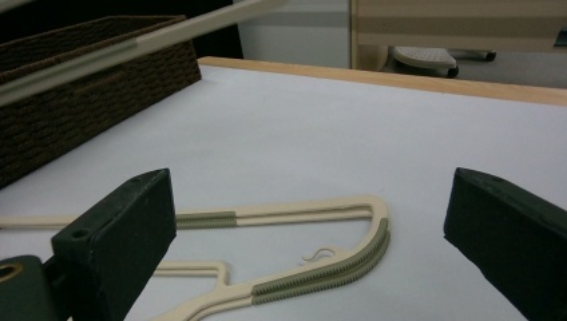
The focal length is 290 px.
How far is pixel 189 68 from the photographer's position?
1.812 ft

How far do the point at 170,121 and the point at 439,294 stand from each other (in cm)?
41.5

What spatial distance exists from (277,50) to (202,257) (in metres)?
1.659

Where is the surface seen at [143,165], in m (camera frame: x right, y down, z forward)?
(-0.179, 0.006, 0.372)

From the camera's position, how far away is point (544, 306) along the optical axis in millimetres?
63

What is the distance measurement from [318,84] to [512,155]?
28.5 centimetres

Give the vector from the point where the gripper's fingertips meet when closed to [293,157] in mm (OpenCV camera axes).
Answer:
(3, -10, 225)

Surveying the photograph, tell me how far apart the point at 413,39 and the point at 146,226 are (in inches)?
60.51

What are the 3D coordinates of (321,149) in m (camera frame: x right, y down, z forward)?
(0.045, -0.013, 0.342)

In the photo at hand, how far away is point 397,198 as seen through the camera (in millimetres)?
266

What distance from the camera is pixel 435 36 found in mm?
1290

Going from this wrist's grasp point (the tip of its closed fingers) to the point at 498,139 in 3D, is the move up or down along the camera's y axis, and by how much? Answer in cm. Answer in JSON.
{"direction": "up", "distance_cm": 2.8}

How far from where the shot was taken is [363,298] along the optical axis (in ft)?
0.653

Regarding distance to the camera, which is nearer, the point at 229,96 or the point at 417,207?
the point at 417,207

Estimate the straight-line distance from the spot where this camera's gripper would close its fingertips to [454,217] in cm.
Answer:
5.1

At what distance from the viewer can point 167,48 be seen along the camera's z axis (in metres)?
0.508

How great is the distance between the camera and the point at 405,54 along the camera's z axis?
177.8 cm

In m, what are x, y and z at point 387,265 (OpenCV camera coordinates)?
(0.078, 0.079, 0.216)

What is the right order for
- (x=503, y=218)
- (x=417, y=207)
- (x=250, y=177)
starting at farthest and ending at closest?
(x=250, y=177), (x=417, y=207), (x=503, y=218)

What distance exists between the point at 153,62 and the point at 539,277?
545mm

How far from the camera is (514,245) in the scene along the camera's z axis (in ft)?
0.225

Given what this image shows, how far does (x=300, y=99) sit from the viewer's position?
0.452m

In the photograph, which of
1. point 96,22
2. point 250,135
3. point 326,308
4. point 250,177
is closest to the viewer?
point 326,308

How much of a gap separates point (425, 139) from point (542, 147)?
0.106m

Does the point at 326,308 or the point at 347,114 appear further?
the point at 347,114

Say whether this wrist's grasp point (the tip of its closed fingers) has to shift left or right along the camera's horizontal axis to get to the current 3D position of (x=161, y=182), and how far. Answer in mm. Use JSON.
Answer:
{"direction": "left", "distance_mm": 44}
